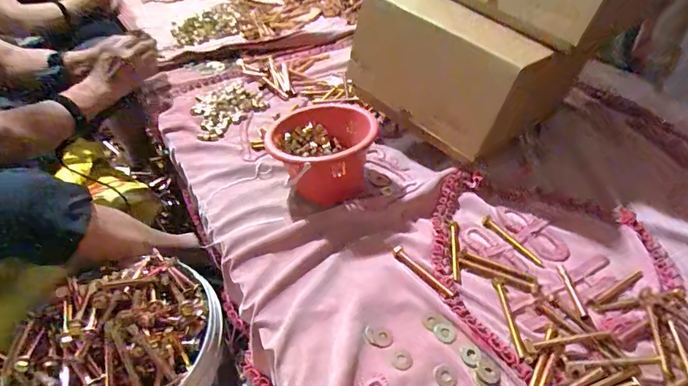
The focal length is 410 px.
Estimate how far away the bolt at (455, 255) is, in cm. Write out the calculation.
Endpoints: (454, 220), (456, 281)
Actual size ≈ 8.9 cm
Size in pixels = √((456 − 454)² + (281 − 220)²) = 61 px
Depth = focal length × actual size / size in pixels = 410 × 8.9 / 61 = 59.8 cm
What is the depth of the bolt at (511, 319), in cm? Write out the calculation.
Endpoints: (495, 278), (523, 359)
Actual size ≈ 10.8 cm
Size in pixels = √((523 − 495)² + (359 − 278)²) = 86 px
Depth = focal length × actual size / size in pixels = 410 × 10.8 / 86 = 51.5 cm
